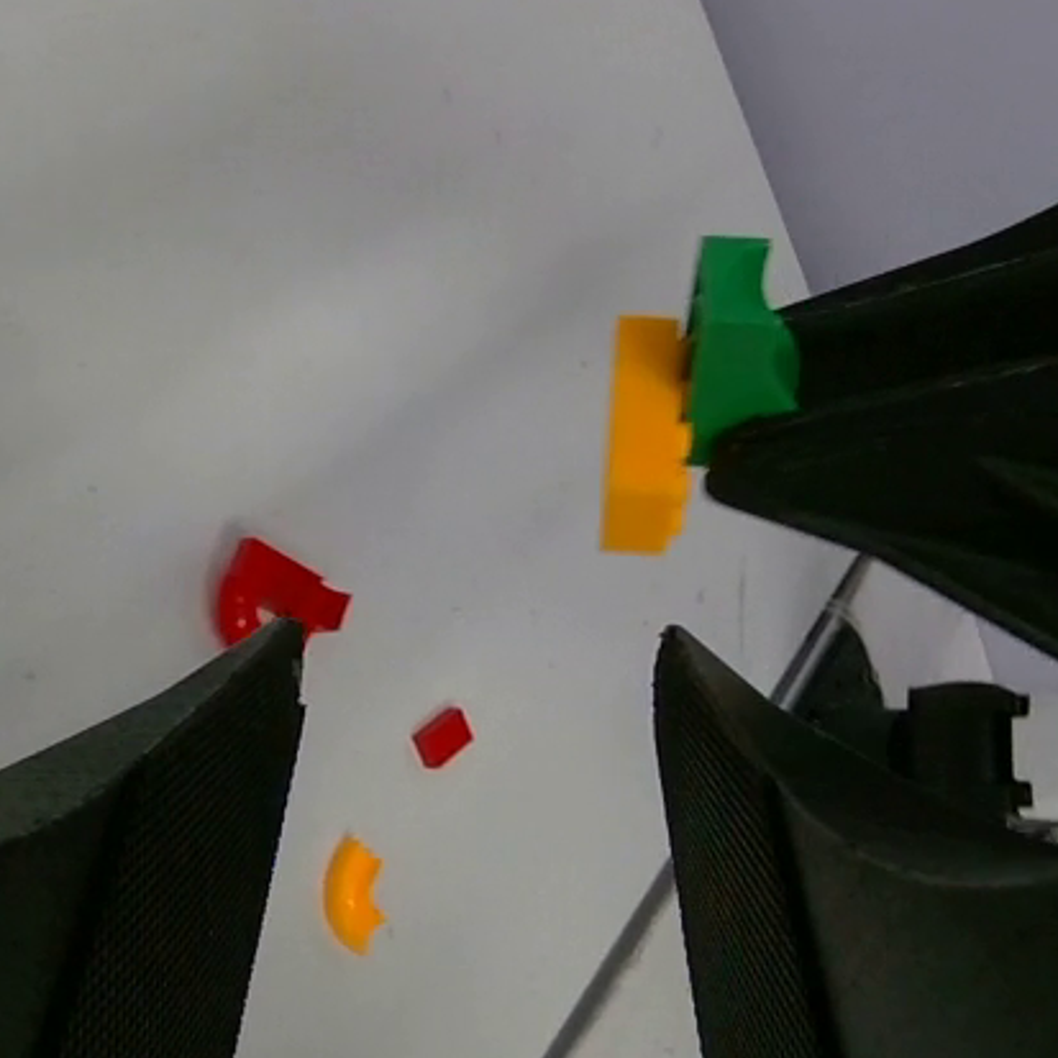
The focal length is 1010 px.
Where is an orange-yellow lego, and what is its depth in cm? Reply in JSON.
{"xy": [651, 439], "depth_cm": 13.6}
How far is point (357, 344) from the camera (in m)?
0.427
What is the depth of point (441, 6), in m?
0.491
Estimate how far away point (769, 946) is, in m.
0.078
